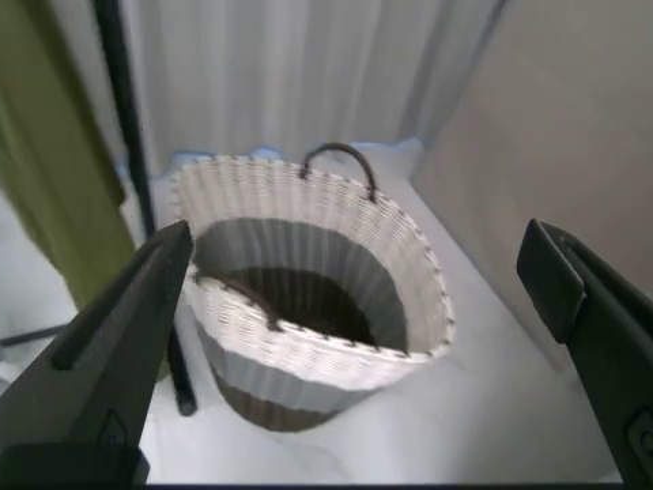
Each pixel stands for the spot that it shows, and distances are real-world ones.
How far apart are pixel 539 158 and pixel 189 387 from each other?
3.299 feet

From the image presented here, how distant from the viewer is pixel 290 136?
1442mm

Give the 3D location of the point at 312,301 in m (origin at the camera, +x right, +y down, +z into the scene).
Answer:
(-0.034, 0.129, 1.009)

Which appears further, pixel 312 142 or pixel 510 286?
pixel 312 142

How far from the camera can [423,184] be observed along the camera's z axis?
1.52m

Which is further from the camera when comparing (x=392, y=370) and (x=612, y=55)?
(x=612, y=55)

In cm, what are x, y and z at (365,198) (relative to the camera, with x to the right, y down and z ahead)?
(6.8, -8.4, 78.1)

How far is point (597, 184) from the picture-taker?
989 millimetres

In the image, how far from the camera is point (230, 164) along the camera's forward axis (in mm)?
804

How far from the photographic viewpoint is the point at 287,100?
134.4cm

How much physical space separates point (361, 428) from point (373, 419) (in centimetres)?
3.5

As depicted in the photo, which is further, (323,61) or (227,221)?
(323,61)

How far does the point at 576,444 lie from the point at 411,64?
3.819 feet

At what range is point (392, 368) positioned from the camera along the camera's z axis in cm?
60.8

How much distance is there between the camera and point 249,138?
1.45m

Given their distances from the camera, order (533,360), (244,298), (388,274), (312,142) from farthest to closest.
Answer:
(312,142) > (533,360) > (388,274) > (244,298)

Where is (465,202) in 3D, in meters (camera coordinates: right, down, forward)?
(0.429, -0.133, 1.355)

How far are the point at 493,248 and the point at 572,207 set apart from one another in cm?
27.0

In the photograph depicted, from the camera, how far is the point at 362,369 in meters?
0.62

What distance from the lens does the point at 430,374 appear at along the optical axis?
1.08 meters

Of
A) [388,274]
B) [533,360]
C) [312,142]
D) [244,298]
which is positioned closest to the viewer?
[244,298]

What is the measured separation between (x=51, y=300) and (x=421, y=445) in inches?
36.37

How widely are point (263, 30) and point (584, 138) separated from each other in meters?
0.85
